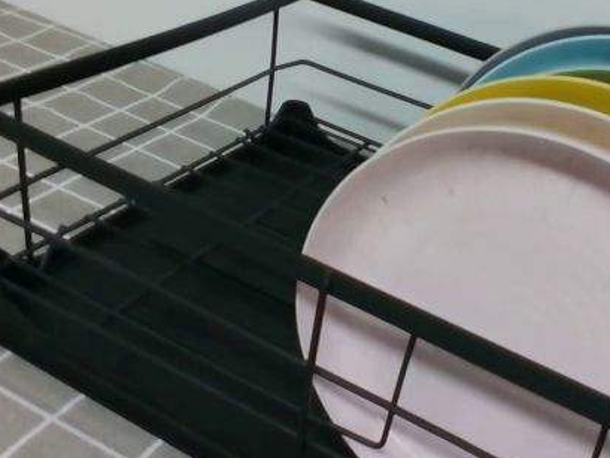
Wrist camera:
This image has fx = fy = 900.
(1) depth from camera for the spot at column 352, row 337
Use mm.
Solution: 391 mm, roughly.
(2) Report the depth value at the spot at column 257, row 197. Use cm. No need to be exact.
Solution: Close to 60 cm.
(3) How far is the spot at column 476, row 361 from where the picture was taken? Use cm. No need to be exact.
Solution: It's roughly 31 cm from the lens.
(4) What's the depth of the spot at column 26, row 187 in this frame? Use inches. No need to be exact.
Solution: Approximately 18 in.
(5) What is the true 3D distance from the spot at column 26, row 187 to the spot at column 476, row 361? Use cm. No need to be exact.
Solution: Around 26 cm, point to point.
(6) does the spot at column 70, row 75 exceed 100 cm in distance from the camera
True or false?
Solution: False
